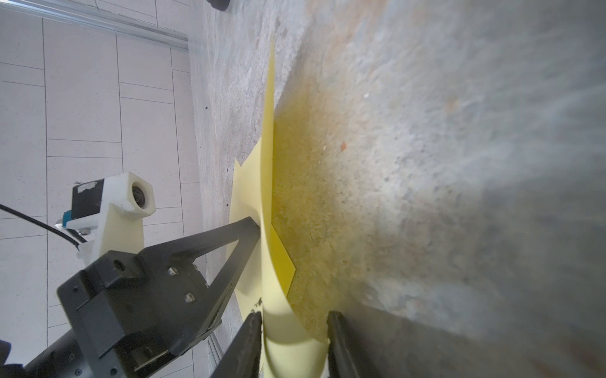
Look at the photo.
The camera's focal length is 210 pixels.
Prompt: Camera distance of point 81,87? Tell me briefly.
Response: 52.9 cm from the camera.

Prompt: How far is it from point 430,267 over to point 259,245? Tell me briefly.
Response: About 13.5 cm apart.

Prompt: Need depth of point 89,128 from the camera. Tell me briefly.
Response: Roughly 52.4 cm.

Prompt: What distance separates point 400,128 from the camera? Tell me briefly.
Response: That's 6.5 cm.

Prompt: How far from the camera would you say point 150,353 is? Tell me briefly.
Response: 12.0 cm from the camera.

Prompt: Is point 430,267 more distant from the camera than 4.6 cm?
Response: yes

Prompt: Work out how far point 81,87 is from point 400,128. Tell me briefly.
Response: ~76.8 cm

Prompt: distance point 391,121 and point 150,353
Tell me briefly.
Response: I get 16.3 cm.

